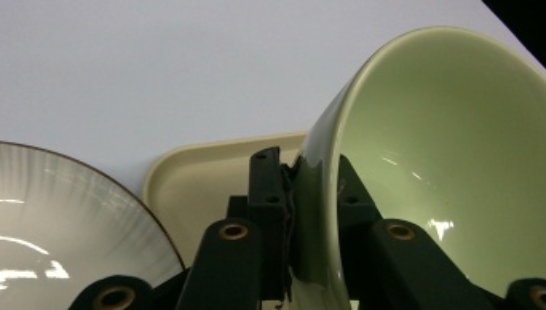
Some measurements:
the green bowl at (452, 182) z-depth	0.182 meters
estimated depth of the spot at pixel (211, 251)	0.067 meters
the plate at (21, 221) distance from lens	0.160 meters
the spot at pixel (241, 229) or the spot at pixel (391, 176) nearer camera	the spot at pixel (241, 229)
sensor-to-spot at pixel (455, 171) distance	0.181 meters
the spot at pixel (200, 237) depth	0.193 meters
